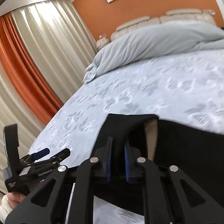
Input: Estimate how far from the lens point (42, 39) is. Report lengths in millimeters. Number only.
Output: 1064
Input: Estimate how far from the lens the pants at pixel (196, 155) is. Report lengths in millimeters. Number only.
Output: 154
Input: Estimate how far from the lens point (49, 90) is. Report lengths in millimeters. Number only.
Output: 1244
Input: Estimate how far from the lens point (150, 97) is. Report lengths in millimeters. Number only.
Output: 385
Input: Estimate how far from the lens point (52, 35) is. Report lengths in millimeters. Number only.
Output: 1176
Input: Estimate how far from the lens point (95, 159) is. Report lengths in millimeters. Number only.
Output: 79
